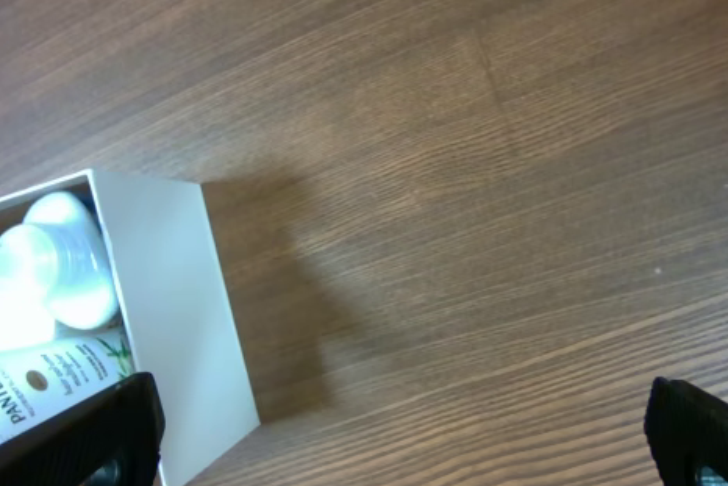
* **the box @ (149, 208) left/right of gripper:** Left.
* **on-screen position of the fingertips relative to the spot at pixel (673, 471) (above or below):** Above.
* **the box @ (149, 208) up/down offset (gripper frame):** 0.057 m down.
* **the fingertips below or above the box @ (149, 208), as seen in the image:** Below.
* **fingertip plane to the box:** 0.215 m.
